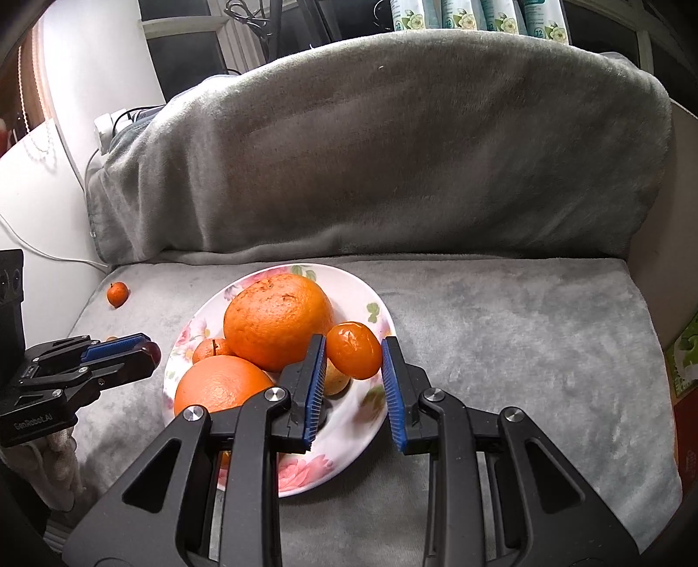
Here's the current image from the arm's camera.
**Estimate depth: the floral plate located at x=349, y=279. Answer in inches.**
About 7.8 in.

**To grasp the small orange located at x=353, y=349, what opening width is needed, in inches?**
About 1.1 in.

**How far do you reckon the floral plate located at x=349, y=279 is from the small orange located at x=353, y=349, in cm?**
About 9.0 cm.

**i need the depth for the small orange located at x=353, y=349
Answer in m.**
About 0.112 m.

